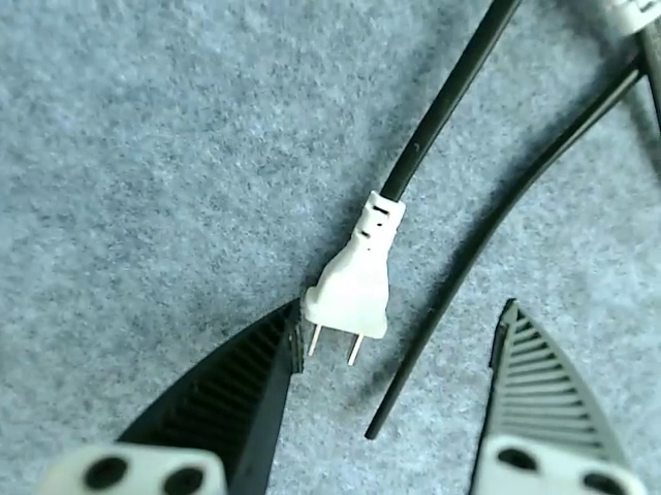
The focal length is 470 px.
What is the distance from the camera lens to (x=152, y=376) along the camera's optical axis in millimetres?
150

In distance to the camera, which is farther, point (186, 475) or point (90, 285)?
point (90, 285)

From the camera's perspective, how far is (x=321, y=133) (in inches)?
4.67

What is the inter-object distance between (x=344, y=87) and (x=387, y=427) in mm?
111

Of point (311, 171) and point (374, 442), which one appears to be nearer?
point (311, 171)

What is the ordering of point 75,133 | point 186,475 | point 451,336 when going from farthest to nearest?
point 451,336, point 75,133, point 186,475

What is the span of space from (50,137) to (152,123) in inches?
1.05

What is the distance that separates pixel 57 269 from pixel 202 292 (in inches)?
1.63

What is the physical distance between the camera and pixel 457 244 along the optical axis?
131mm

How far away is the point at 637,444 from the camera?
6.36 inches

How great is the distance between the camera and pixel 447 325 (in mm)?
142

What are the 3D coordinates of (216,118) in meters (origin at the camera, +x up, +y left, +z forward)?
(0.033, 0.029, 0.117)

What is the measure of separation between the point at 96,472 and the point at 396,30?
0.348 feet

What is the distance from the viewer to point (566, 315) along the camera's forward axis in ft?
0.461

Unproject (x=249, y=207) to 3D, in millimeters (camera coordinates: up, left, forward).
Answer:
(11, 22, 127)

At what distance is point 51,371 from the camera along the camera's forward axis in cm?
14.9

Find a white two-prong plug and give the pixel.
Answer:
(351, 292)

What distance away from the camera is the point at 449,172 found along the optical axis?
0.123 metres
